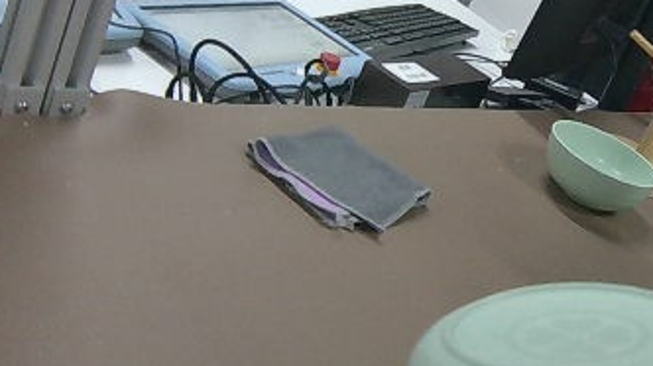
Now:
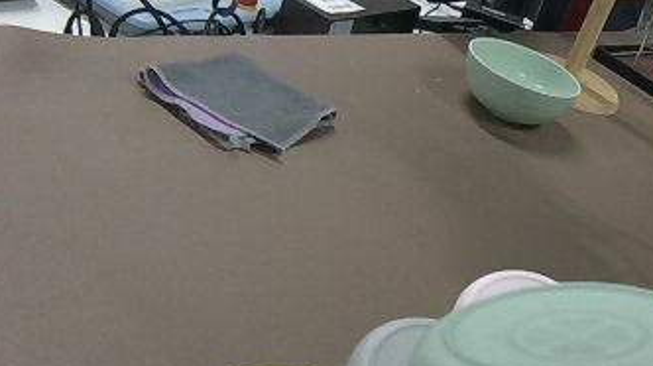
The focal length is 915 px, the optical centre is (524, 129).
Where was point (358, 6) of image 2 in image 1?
[434, 76]
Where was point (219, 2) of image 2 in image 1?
[310, 69]
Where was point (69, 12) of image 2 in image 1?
[169, 73]
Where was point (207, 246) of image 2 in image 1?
[321, 330]
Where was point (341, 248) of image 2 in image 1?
hidden
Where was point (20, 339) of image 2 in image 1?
out of view
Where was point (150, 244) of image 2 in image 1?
[269, 326]
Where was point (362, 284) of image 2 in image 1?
out of view
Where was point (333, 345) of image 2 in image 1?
out of view
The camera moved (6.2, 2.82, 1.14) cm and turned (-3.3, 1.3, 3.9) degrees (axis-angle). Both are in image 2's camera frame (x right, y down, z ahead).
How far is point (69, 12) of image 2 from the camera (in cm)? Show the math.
In image 1: (169, 73)
Lens distortion: small
Corrected for the turn = (169, 73) rotated by (3.3, -1.3, -3.9) degrees = (138, 45)
Parallax in x = 138 - 69 = 69 px
Pixels from centre = 138 - 524 = -386 px
Depth = (focal length × move right - pixels from centre × move ahead) / parallax = (915 × 6.2 - (-386) × 1.14) / 69 = (5673 - (-440.04)) / 69 = 6113.04 / 69 = 88.6 cm
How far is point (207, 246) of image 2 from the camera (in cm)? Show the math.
In image 1: (321, 330)
Lens distortion: small
Corrected for the turn = (321, 330) rotated by (3.3, -1.3, -3.9) degrees = (314, 290)
Parallax in x = 314 - 207 = 107 px
Pixels from centre = 314 - 524 = -210 px
Depth = (focal length × move right - pixels from centre × move ahead) / parallax = (915 × 6.2 - (-210) × 1.14) / 107 = (5673 - (-239.4)) / 107 = 5912.4 / 107 = 55.3 cm
